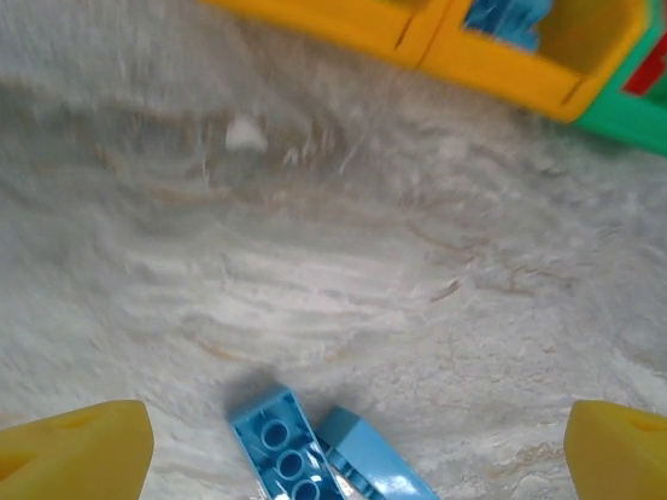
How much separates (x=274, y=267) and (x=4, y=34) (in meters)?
0.161

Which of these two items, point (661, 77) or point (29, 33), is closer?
point (29, 33)

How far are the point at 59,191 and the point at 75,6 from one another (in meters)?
0.090

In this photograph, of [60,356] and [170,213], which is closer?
[60,356]

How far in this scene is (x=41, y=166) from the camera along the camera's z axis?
21.4 centimetres

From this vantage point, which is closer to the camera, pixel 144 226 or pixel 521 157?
pixel 144 226

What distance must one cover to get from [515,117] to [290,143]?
6.56 inches

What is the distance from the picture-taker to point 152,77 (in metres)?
0.236

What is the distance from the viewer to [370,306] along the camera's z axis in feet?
0.876

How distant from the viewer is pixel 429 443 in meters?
0.272

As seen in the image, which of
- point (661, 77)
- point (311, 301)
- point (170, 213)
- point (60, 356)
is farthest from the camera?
point (661, 77)

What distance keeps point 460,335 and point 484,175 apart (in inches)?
4.14

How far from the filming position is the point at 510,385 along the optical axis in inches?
11.71

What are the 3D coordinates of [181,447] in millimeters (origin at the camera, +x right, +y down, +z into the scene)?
(-71, 92, 223)

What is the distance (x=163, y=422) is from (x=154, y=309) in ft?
0.171

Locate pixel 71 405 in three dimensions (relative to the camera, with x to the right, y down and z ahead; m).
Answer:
(-0.114, 0.067, 0.208)

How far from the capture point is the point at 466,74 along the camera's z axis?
0.880 feet

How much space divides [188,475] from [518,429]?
199 millimetres

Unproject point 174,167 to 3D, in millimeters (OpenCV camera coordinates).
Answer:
(-78, -41, 235)

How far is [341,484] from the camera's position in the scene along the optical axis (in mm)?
249

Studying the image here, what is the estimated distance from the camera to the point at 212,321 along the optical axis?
234 millimetres

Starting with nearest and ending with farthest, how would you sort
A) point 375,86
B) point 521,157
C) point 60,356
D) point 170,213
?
point 60,356 < point 170,213 < point 375,86 < point 521,157

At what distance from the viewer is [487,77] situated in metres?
0.273
